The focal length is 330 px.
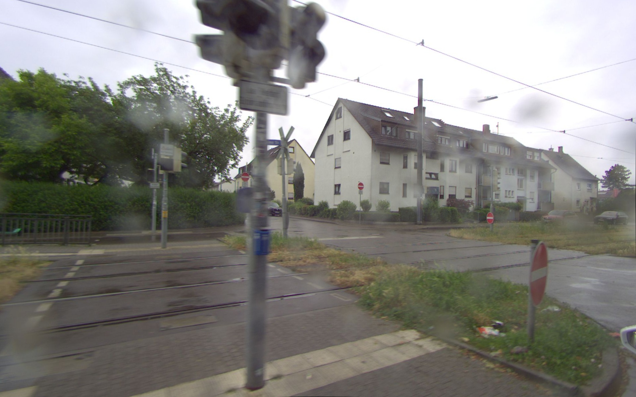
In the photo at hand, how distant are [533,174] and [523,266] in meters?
50.2

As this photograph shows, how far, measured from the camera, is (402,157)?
107 feet

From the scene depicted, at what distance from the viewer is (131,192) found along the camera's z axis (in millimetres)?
16060

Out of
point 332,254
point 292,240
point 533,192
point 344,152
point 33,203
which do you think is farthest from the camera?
point 533,192

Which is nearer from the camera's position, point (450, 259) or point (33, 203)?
point (450, 259)

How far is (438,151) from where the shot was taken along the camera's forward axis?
33.6 meters

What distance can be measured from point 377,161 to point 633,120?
20.4 metres

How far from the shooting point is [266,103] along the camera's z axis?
2.51 m

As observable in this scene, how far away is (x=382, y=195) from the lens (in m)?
31.4

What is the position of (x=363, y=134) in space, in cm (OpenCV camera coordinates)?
(416, -621, 3148)

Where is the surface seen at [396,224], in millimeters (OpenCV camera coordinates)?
(5975, 1775, 25658)

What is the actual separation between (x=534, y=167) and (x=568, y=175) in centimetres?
985

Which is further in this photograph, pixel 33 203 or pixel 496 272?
pixel 496 272

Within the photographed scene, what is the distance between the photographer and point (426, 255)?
9.65m

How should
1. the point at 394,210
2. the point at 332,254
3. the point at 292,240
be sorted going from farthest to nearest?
the point at 394,210, the point at 292,240, the point at 332,254

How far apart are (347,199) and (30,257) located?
907 inches

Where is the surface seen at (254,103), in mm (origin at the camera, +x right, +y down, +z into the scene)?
(-499, -709, 2456)

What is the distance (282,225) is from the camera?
1177cm

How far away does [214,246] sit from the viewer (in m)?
10.6

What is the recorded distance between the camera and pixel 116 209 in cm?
1563

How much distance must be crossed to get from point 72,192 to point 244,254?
1044cm

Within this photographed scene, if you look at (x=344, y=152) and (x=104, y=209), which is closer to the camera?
(x=104, y=209)

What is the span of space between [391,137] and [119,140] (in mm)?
23052
